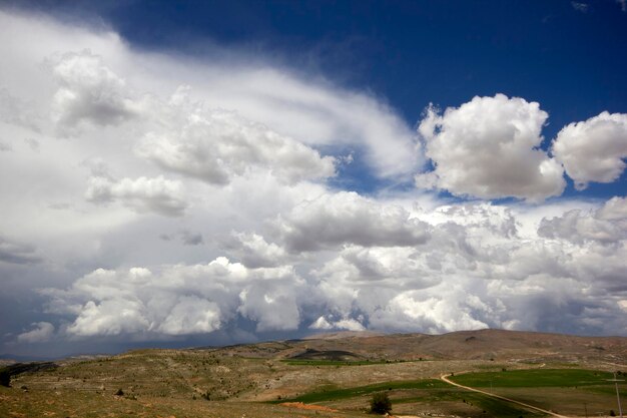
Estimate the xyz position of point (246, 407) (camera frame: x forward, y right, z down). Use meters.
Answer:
(58.50, -8.51, 25.35)

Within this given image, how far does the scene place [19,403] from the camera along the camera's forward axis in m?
34.6

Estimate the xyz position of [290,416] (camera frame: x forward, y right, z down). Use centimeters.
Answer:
(5053, -249, 2289)

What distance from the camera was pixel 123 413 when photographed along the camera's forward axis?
3634 centimetres

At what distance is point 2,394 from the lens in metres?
36.8

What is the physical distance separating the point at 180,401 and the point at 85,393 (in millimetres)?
13327

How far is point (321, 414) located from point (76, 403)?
28925 millimetres

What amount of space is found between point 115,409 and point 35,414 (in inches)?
273

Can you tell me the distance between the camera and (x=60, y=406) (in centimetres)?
3650

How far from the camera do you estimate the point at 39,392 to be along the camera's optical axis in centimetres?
4228

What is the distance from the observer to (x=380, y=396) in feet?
243

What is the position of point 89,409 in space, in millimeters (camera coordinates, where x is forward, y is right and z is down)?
(36562, -17884, 16004)

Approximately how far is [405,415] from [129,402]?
154ft

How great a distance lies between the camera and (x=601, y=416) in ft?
262

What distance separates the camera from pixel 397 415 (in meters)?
73.7

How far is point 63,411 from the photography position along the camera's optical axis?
34688 millimetres
